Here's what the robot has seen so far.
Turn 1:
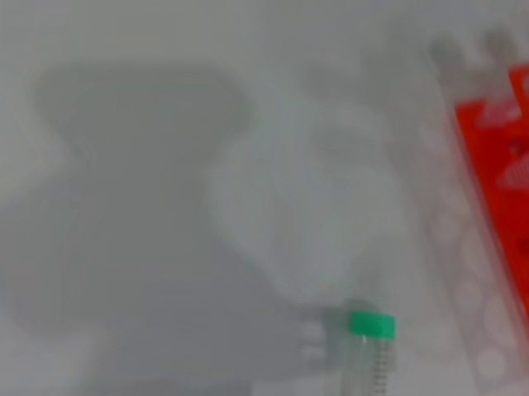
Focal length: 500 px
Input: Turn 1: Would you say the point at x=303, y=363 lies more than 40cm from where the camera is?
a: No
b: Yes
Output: a
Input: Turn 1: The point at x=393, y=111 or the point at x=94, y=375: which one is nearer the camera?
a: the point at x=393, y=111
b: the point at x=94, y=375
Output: b
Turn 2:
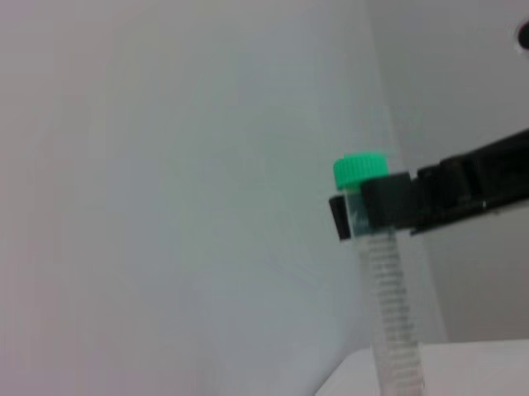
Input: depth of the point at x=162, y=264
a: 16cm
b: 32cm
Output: b
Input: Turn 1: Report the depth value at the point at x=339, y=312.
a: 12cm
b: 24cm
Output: b
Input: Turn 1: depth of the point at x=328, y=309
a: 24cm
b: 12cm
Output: a
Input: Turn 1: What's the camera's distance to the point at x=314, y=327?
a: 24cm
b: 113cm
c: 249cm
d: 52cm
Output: a
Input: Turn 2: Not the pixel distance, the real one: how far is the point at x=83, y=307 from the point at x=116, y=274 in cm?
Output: 3cm
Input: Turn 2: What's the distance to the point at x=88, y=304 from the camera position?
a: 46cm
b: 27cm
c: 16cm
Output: b
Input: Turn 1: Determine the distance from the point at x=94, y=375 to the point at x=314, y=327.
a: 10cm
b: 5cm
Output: a
